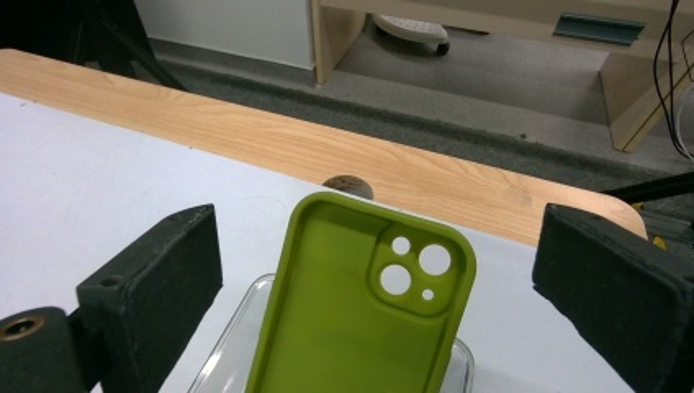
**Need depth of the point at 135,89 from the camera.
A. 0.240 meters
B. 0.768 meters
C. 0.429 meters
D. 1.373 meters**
C

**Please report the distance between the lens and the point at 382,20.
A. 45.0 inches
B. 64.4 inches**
B

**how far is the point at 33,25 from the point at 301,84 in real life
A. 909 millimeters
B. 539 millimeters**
A

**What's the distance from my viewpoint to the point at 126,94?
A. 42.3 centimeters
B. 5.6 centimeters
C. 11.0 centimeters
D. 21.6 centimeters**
A

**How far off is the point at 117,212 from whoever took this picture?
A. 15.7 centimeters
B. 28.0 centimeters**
B

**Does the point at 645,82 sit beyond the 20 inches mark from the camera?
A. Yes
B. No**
A

